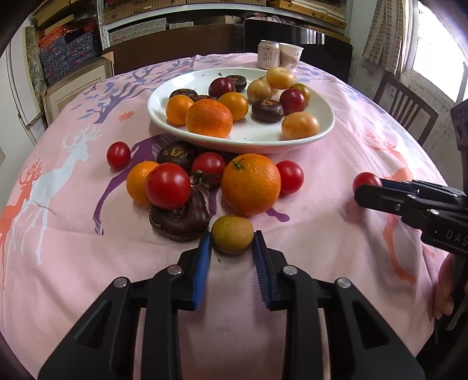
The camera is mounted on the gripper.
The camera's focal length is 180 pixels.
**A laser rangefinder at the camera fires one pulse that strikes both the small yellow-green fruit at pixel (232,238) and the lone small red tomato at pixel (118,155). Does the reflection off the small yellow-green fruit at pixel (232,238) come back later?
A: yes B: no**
B

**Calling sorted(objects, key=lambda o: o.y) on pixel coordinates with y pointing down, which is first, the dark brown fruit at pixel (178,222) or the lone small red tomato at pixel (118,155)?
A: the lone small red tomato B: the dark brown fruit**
A

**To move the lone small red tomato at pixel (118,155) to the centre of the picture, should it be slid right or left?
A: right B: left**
A

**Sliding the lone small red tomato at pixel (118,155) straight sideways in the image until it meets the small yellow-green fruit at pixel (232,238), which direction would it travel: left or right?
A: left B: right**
B

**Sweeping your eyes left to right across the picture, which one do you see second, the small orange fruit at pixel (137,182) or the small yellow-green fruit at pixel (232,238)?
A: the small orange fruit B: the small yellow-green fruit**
B

